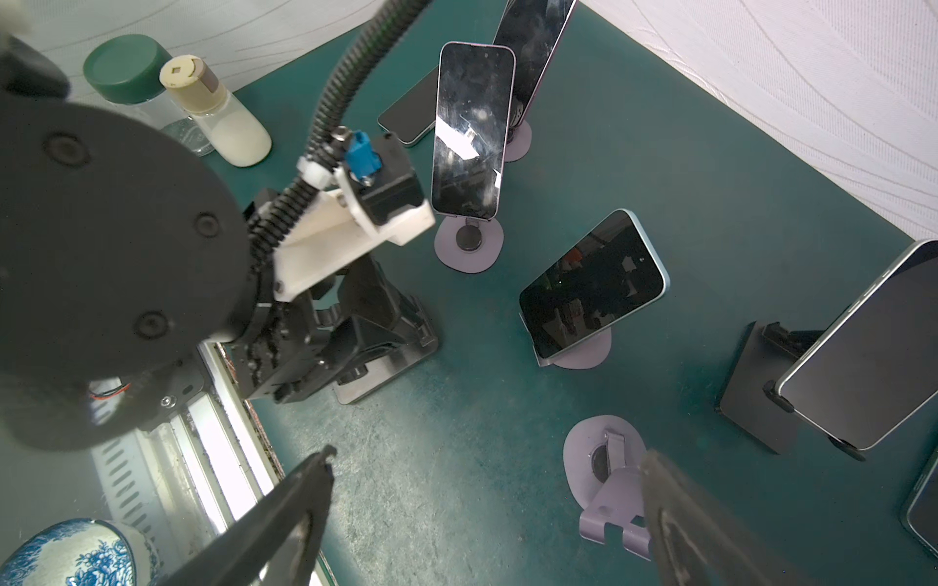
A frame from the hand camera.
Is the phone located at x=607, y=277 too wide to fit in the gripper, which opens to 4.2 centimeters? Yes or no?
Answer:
Yes.
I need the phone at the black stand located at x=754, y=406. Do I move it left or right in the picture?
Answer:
Right.
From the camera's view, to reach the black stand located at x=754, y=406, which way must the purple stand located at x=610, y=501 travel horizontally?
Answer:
Right.
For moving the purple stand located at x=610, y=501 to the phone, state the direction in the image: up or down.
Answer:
Up.
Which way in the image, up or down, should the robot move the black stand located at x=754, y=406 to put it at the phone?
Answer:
Up.
